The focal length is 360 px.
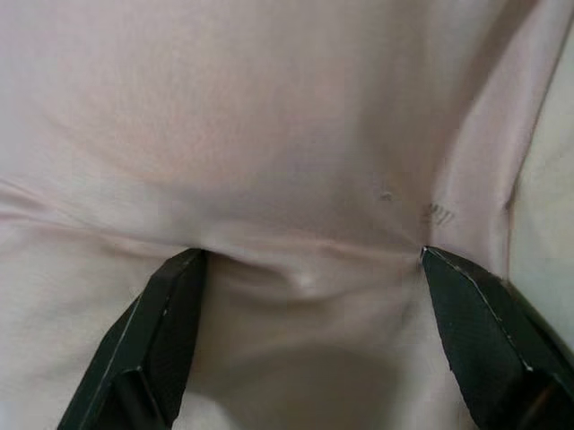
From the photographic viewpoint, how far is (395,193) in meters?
0.10

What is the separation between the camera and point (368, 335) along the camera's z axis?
0.10 meters

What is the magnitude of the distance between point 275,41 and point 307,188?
0.03 metres

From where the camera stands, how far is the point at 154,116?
0.239 feet

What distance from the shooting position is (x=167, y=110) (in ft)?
0.24

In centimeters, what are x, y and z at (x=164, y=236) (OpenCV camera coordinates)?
(-3.3, 0.7, 9.7)

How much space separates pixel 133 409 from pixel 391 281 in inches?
2.83

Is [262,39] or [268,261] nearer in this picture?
[262,39]

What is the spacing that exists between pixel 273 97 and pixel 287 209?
0.03 metres

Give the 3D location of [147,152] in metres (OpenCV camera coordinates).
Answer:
(-0.030, -0.013, 0.078)

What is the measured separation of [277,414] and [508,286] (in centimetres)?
6.9

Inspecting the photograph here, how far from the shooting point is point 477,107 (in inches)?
3.51

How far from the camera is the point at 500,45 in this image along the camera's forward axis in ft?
0.27

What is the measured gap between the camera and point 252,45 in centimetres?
6.6

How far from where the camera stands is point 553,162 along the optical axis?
0.267ft

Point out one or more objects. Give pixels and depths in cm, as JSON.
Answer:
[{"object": "pillow fabric", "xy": [296, 134], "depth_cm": 7.3}]
